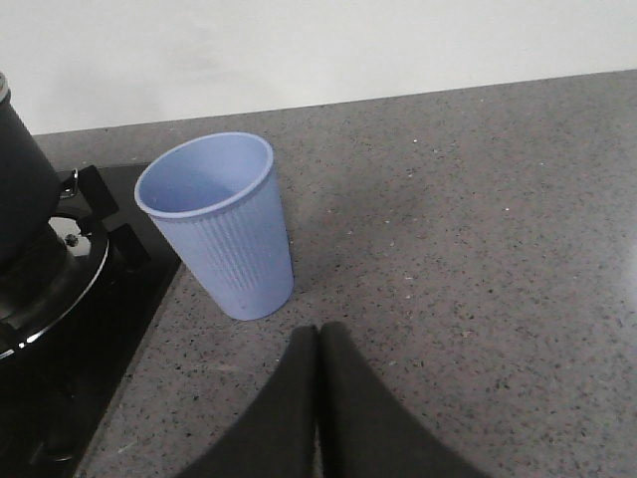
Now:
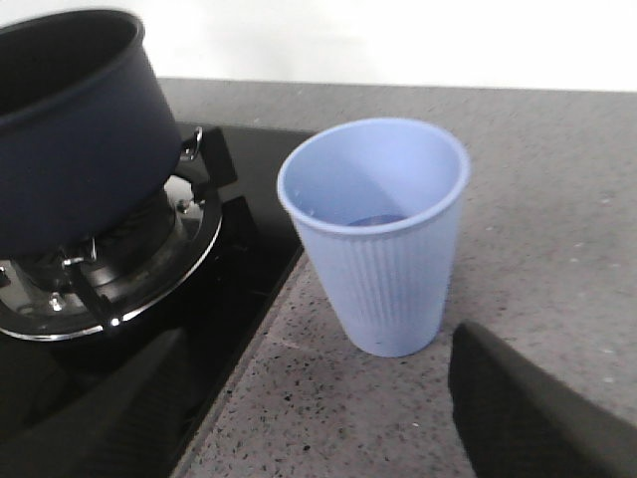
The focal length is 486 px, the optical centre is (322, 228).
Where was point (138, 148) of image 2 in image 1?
[18, 190]
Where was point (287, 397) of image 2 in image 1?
[178, 367]
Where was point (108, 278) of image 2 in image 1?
[8, 311]
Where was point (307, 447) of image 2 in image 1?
[196, 397]
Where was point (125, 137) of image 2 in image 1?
[5, 182]
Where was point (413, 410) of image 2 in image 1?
[275, 351]
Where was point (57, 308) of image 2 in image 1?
out of view
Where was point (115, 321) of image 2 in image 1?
[21, 344]
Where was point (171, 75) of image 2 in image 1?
[52, 131]
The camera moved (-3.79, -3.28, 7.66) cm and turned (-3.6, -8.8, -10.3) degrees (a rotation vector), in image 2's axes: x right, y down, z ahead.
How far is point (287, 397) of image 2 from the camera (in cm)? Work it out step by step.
In image 1: (178, 367)
Lens distortion: small
Corrected for the turn = (178, 367) rotated by (3.6, 8.8, 10.3) degrees = (239, 310)
Parallax in y = 310 − 397 = -87 px
Pixels from centre = 310 − 228 = 82 px
Depth = (focal length × move down − pixels from centre × move ahead) ÷ parallax = (486 × (-3.28) − 82 × 7.66) ÷ (-87) = (-1594.08 − 628.12) ÷ (-87) = -2222.2 ÷ (-87) = 25.5 cm
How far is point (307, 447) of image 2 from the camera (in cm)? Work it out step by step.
In image 1: (196, 397)
Lens distortion: small
Corrected for the turn = (196, 397) rotated by (3.6, 8.8, 10.3) degrees = (250, 342)
Parallax in y = 342 − 447 = -105 px
Pixels from centre = 342 − 228 = 114 px
Depth = (focal length × move down − pixels from centre × move ahead) ÷ parallax = (486 × (-3.28) − 114 × 7.66) ÷ (-105) = (-1594.08 − 873.24) ÷ (-105) = -2467.32 ÷ (-105) = 23.5 cm
